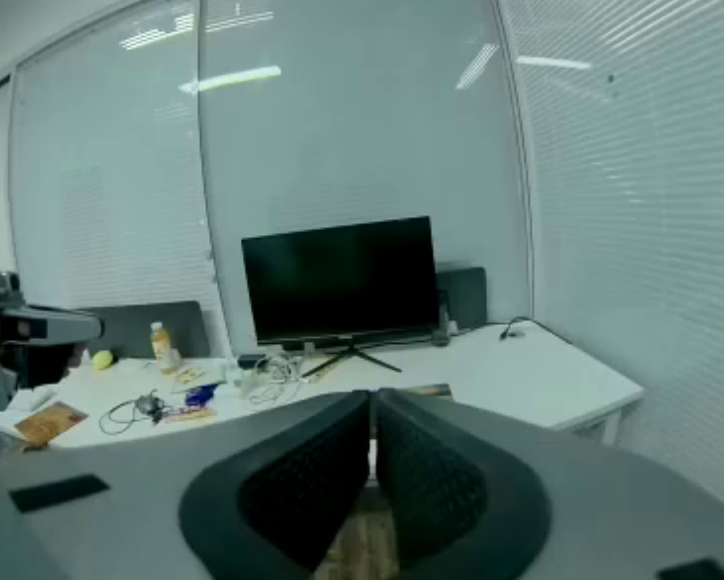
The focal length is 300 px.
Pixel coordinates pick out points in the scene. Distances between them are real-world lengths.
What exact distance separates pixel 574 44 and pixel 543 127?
1.025ft

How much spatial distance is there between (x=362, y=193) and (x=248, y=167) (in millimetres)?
435

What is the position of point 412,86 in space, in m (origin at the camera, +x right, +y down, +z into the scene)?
(0.179, -0.741, 0.933)

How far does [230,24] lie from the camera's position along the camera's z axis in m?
0.872

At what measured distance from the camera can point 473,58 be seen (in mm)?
900

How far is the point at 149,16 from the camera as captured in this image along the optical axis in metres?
0.849

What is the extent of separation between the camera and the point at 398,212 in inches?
41.06

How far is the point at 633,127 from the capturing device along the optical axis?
0.486 m

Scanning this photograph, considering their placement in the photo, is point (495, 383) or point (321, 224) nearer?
point (495, 383)

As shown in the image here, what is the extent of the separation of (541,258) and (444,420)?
46.42 inches

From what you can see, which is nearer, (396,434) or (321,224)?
(396,434)

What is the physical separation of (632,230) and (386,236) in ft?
2.223

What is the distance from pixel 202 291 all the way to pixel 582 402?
126.8 cm

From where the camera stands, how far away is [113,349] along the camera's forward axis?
115.2cm

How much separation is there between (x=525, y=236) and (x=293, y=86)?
1.054 m

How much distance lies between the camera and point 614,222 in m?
0.637

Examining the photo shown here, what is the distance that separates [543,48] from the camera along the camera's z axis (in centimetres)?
69.9

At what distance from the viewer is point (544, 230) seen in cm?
98.8

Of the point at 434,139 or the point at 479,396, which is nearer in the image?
the point at 479,396

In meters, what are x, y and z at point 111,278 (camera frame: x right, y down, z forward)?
(-1.086, -0.023, 1.106)

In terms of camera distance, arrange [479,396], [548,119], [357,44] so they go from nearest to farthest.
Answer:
[479,396]
[548,119]
[357,44]

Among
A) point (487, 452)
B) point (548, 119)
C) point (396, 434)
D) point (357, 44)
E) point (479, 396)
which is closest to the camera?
point (487, 452)

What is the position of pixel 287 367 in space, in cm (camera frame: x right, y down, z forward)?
(-24.5, 25.8, 98.2)
